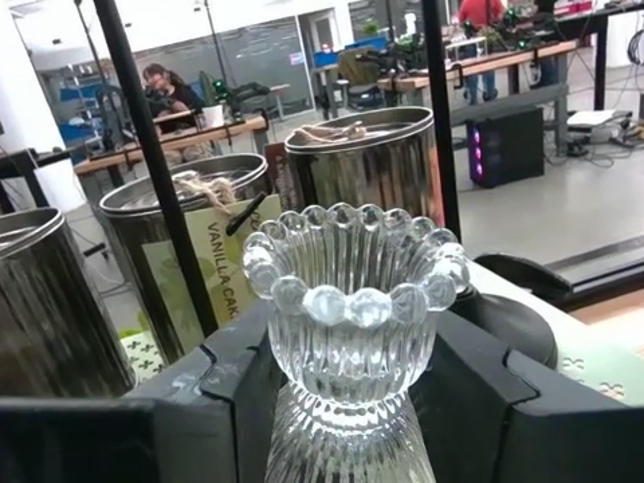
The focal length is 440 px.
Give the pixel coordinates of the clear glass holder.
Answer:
[350,302]

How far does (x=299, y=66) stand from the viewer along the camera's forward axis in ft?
13.932

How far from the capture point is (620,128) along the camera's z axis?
3319 millimetres

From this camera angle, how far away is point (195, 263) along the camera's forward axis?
0.133m

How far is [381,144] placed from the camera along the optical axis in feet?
0.635

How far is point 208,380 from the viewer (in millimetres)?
64

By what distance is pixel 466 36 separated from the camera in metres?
3.120

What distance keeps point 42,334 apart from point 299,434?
0.408ft

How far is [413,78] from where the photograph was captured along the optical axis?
2814mm

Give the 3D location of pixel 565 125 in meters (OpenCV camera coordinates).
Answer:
(1.751, -0.836, 3.188)

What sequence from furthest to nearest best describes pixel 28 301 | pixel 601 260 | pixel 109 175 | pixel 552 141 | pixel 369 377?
pixel 552 141 → pixel 109 175 → pixel 601 260 → pixel 28 301 → pixel 369 377

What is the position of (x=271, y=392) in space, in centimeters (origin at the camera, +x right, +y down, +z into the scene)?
(-1.0, 2.9, 8.4)

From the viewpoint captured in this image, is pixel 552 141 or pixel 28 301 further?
pixel 552 141

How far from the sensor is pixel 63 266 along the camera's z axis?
0.168 metres

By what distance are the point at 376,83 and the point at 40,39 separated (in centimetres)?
293.4

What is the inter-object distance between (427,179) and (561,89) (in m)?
3.495

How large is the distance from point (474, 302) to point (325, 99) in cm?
439.6

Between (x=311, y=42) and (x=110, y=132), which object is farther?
(x=311, y=42)
